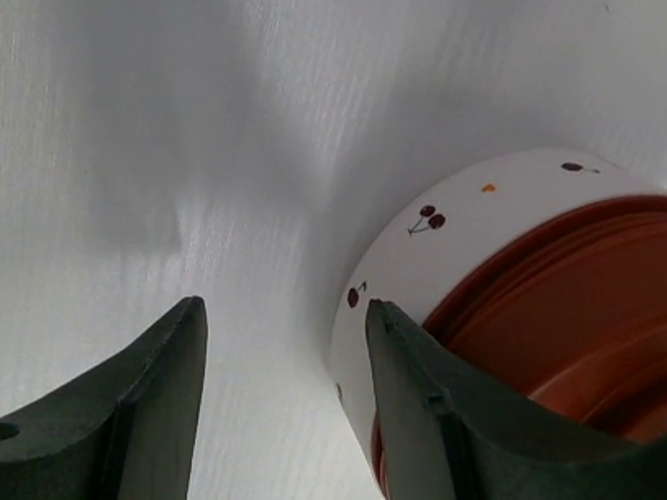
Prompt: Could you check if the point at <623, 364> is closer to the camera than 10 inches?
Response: Yes

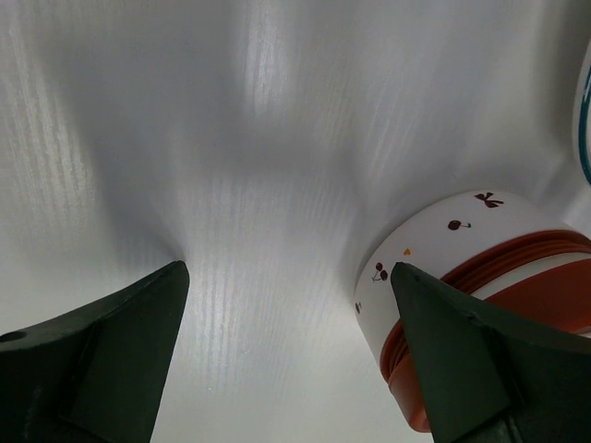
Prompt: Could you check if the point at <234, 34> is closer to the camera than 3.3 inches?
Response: No

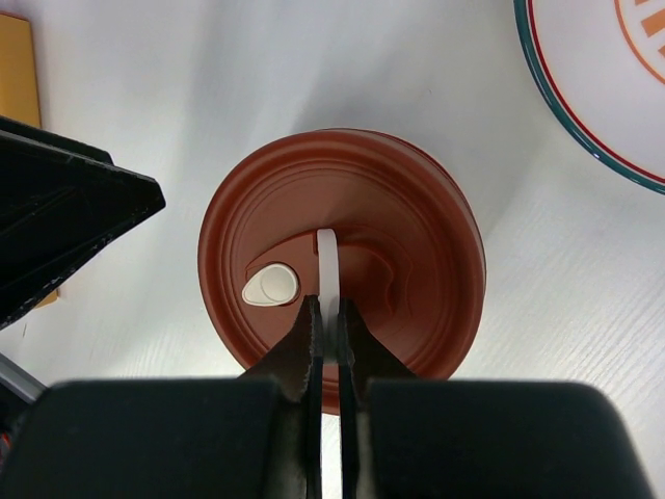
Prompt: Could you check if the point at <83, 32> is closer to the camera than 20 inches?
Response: Yes

